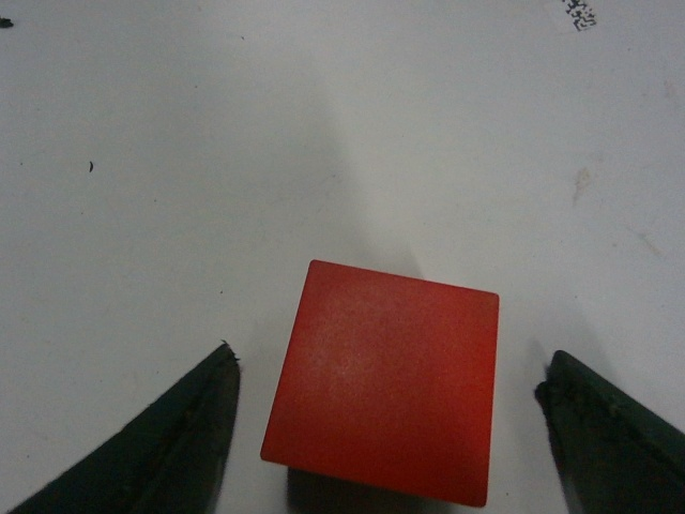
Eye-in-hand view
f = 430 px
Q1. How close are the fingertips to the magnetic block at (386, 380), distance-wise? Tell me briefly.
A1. Approximately 2.2 cm.

